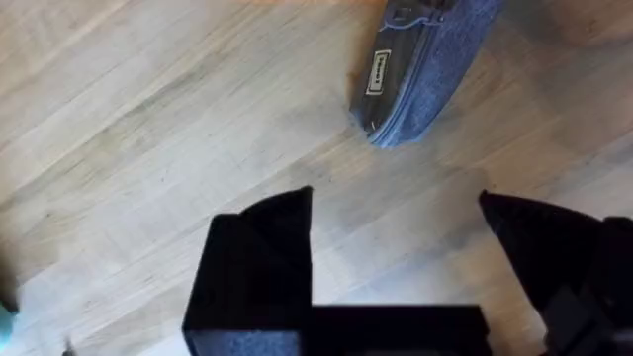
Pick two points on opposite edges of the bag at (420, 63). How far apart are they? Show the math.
Real size ≈ 8.1 cm
Edge pixels: (374, 39), (458, 83)
Apparent size = √((458 − 374)² + (83 − 39)²) = 95 px
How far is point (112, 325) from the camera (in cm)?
40.6
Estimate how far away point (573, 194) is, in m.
0.337
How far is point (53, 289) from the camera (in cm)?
41.2
